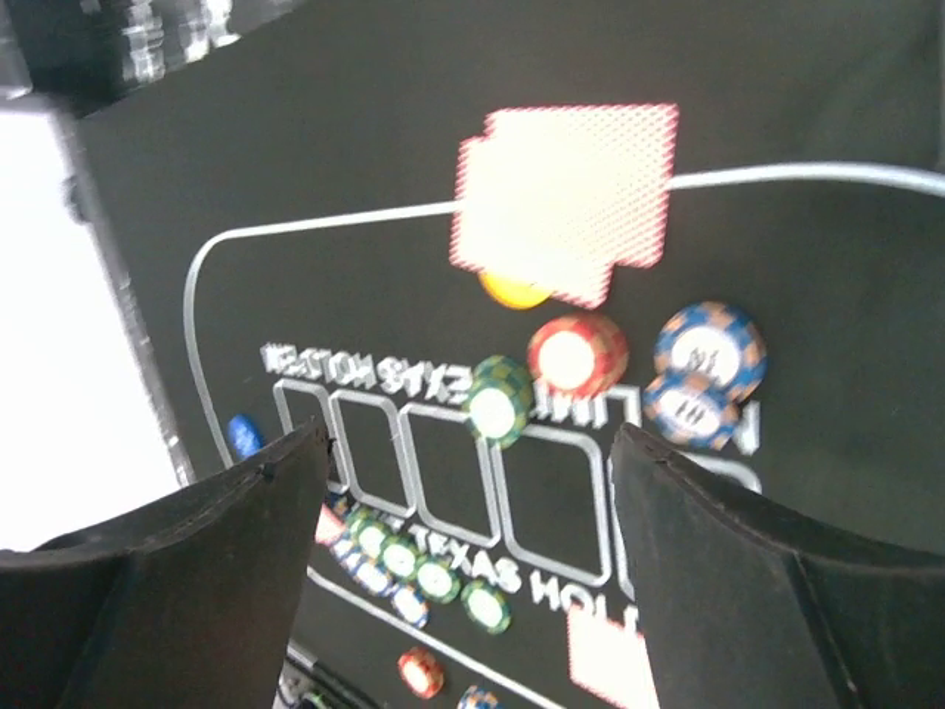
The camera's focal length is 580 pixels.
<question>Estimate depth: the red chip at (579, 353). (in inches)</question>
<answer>10.6 inches</answer>
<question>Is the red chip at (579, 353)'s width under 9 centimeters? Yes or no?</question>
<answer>yes</answer>
